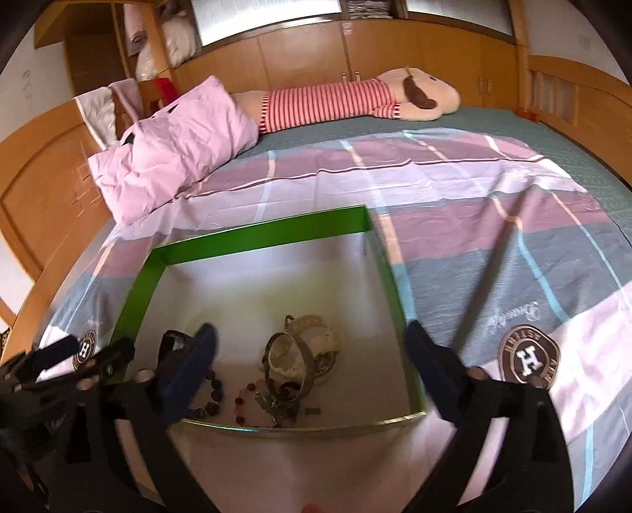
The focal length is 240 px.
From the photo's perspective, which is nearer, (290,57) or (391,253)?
(391,253)

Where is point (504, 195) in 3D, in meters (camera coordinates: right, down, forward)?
(0.352, -0.113, 0.331)

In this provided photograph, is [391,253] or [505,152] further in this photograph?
[505,152]

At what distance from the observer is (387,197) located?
384 millimetres

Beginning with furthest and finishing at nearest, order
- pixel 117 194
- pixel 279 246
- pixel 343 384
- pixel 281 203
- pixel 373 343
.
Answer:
1. pixel 117 194
2. pixel 281 203
3. pixel 279 246
4. pixel 373 343
5. pixel 343 384

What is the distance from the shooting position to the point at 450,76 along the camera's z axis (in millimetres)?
841

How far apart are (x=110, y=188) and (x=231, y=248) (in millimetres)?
563

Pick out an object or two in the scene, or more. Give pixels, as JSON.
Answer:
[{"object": "metal bangle", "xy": [290, 365]}]

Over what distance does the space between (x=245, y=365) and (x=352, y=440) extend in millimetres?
127

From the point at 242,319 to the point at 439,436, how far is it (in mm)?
234

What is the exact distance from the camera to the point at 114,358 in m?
0.108

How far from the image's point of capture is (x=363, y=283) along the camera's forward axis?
0.878 feet

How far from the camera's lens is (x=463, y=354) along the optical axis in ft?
0.572

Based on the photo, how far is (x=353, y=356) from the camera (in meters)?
0.209

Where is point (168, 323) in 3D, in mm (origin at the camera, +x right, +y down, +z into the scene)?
(-190, 88, 276)

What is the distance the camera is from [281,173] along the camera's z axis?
0.536 meters

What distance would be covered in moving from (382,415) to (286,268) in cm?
20.3

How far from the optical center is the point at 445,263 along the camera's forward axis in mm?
263
